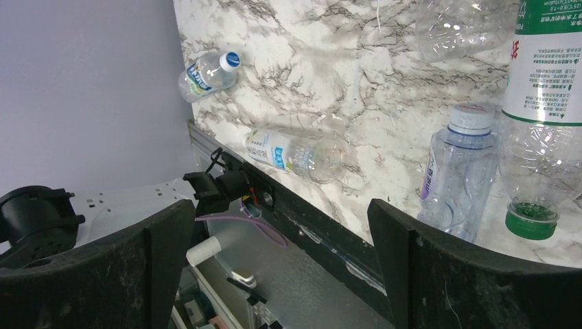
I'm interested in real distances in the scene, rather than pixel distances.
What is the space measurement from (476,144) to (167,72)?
0.720 metres

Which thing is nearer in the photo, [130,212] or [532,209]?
[532,209]

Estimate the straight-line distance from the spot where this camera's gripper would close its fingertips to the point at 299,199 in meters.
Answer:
0.403

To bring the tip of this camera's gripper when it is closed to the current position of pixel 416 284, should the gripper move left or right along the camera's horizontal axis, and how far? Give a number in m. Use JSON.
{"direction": "right", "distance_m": 0.046}

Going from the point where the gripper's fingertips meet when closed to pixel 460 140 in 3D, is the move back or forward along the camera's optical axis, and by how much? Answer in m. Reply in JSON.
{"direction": "forward", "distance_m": 0.099}

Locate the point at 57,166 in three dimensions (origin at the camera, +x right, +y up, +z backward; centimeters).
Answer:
(-53.6, -0.1, -66.8)

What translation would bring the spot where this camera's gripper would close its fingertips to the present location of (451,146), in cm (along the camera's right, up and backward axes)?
(14.1, 3.5, -10.1)

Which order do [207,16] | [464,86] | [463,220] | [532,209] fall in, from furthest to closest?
[207,16]
[463,220]
[464,86]
[532,209]

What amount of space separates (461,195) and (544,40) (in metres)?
0.155

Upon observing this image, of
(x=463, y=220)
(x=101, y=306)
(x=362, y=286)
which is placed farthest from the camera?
(x=362, y=286)

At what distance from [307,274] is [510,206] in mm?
455

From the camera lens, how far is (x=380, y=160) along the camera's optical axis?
37.5 centimetres

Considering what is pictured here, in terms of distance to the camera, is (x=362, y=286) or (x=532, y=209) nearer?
(x=532, y=209)

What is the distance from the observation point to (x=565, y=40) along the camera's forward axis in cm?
16.6

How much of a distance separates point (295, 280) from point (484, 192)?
50.3cm

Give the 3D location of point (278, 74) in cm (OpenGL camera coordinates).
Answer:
(-2.4, 14.5, -46.7)

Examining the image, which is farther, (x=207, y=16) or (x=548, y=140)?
(x=207, y=16)

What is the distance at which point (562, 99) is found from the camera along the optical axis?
176 millimetres

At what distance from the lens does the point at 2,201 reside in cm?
38.3

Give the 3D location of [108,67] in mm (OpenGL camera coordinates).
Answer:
(-413, 221, -656)

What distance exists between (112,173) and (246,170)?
1.232 ft

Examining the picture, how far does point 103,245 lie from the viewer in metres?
0.087

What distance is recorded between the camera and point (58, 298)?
0.200ft

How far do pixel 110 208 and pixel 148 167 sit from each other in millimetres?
402

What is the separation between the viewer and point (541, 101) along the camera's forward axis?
18.3 centimetres

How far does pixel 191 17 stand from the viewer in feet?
2.014

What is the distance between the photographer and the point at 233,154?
69.1cm
